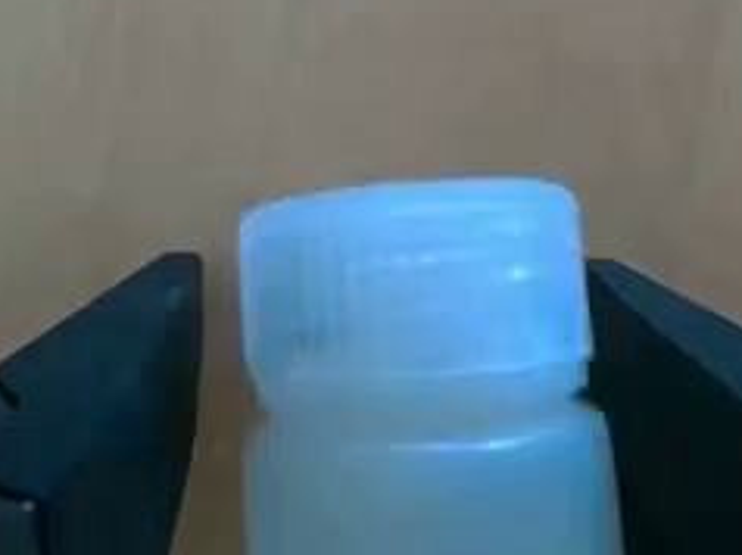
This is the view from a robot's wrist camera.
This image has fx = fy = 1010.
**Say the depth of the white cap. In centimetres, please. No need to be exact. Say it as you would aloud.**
nine centimetres

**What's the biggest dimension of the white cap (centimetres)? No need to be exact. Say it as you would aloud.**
three centimetres

